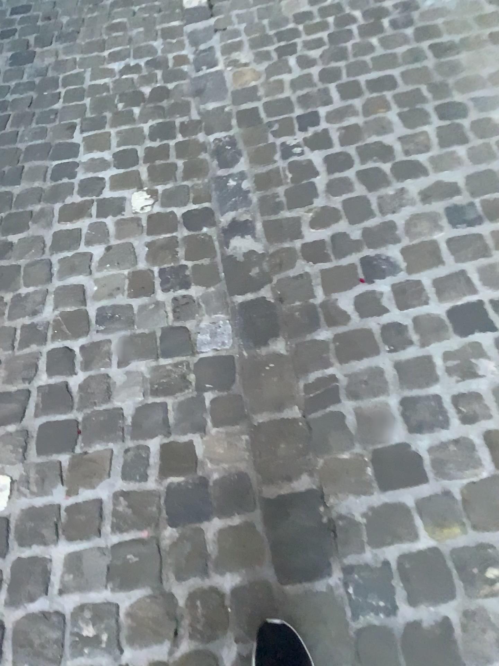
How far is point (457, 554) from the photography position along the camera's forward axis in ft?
3.35

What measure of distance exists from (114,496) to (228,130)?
4.03ft

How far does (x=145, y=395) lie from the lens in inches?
51.8

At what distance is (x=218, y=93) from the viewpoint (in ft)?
6.36

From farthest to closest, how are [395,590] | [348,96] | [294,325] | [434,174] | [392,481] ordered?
[348,96] > [434,174] > [294,325] > [392,481] > [395,590]

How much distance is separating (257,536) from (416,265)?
2.50 feet

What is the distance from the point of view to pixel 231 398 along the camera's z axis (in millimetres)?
1289

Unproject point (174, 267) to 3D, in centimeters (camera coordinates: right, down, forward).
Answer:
(-21, -16, 152)

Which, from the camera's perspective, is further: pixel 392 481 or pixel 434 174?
pixel 434 174

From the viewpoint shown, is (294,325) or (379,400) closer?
(379,400)

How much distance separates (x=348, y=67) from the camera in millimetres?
1872

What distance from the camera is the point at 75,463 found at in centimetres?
124

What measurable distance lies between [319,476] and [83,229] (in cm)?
102

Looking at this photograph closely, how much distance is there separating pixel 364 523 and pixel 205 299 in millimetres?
685

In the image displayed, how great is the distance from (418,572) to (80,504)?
2.32ft

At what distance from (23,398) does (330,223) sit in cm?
93

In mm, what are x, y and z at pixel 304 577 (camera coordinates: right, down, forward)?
(109, 489, 1062)

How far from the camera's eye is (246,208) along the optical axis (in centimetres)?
161

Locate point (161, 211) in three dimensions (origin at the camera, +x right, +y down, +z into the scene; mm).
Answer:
(-264, -350, 1652)

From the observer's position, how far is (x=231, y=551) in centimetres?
110

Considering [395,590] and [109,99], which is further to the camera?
[109,99]

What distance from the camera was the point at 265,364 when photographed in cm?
133

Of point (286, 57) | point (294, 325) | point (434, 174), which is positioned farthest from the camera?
point (286, 57)
